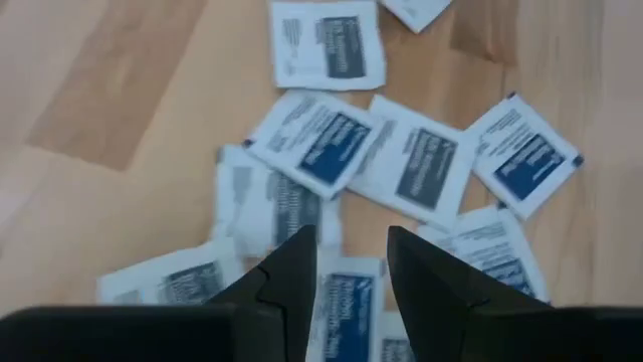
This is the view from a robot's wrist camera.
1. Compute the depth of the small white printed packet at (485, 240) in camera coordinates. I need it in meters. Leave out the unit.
0.150
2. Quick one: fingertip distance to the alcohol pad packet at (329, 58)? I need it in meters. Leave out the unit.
0.100
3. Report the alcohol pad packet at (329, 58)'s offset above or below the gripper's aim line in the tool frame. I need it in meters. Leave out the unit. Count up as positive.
0.056
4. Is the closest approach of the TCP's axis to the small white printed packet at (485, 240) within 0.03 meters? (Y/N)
N
